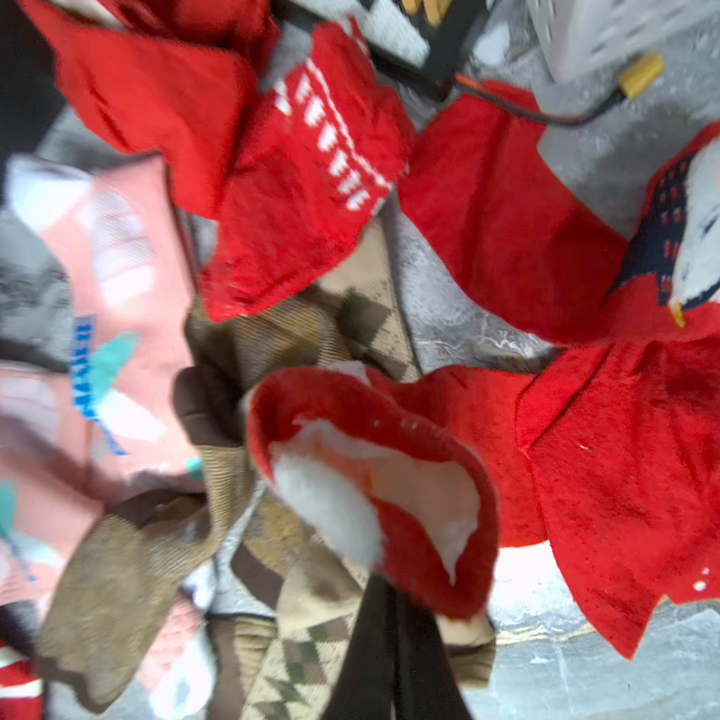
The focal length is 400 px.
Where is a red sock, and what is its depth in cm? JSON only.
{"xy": [326, 146], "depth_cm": 20.5}
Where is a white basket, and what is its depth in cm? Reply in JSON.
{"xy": [586, 31], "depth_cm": 15.4}
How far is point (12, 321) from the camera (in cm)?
29.7
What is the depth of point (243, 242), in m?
0.206
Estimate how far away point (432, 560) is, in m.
0.078
